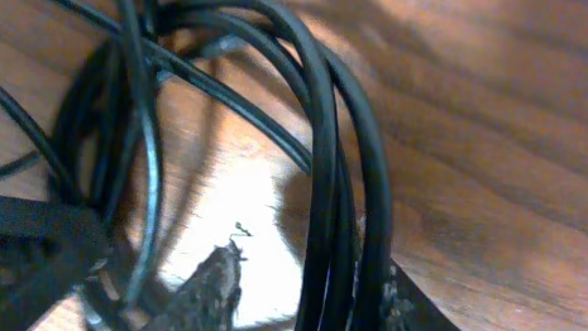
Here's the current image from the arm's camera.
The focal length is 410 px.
Q: Could you estimate how far pixel (493,221) is from the camera? Write numbers in words.
A: Eleven centimetres
Q: Could you estimate how far pixel (46,255) is from the camera? Write numbers in words.
A: Ten centimetres
Q: Could you estimate how far pixel (391,101) is from the camera? Write numbers in words.
A: Eleven centimetres
Q: Could you estimate how far pixel (497,279) is from the camera? Write numbers in words.
A: Eleven centimetres
Q: Could you estimate how far pixel (166,211) is from the camera? Write numbers in words.
A: Thirteen centimetres
Q: Could you estimate how far pixel (125,211) is from the camera? Write numbers in words.
A: Thirteen centimetres
